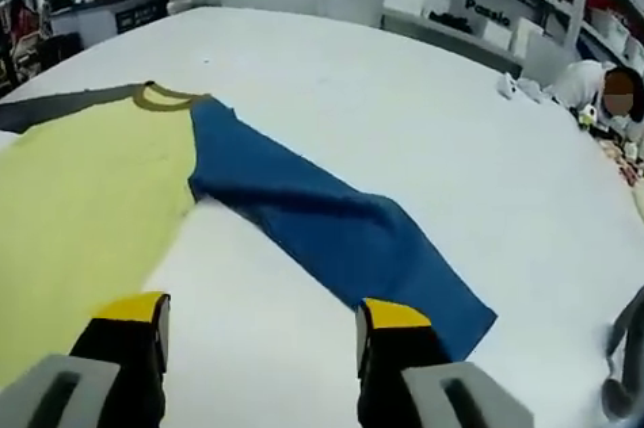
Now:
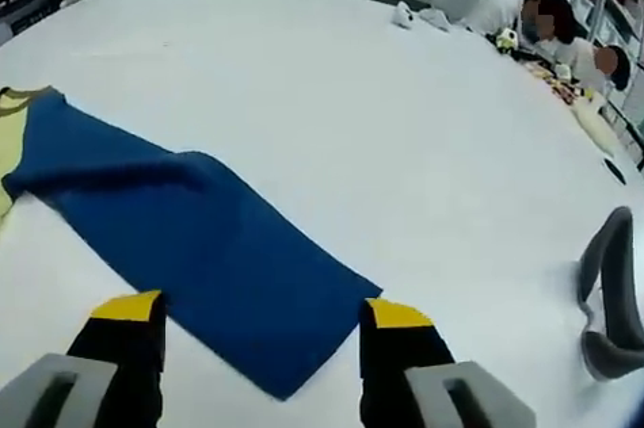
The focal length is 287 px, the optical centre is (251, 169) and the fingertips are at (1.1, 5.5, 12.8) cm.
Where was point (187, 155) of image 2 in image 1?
[377, 197]
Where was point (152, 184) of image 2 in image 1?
[348, 217]
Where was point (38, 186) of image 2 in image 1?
[226, 194]
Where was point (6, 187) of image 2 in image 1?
[192, 188]
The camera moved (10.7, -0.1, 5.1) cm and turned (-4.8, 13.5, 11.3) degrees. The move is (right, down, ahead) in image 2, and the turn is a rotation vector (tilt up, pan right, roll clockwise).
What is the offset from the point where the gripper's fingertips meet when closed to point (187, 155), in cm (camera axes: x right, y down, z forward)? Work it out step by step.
In image 1: (377, 197)
Lens distortion: too large to triangulate
Depth ≈ 21.7 cm
Right of the camera = (x − centre x) × depth ÷ focal length = (187 − 251) × 21.7 ÷ 287 = -4.8 cm
Down from the camera = (y − centre y) × depth ÷ focal length = (155 − 169) × 21.7 ÷ 287 = -1.1 cm
From the fingertips = (right, down, depth) − fingertips = (-4.8, -1.1, 21.7) − (1.1, 5.5, 12.8) = (-5.9, -6.6, 8.9) cm
Is that point where the fingertips would close? no
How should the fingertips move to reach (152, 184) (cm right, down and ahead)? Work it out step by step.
In image 1: (348, 217)
Lens distortion: too large to triangulate
Depth ≈ 20.4 cm
Right of the camera ≈ -7.4 cm
Down from the camera ≈ 1.1 cm
From the fingertips = (right, down, depth) − fingertips = (-7.4, 1.1, 20.4) − (1.1, 5.5, 12.8) = (-8.5, -4.4, 7.6) cm
Is that point where the fingertips would close? no
